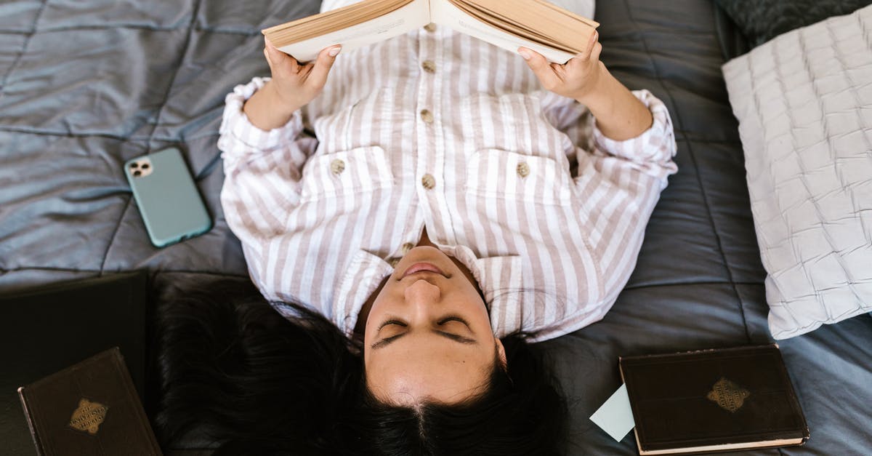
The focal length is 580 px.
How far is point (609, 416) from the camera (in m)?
0.93
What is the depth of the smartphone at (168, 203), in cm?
113.8
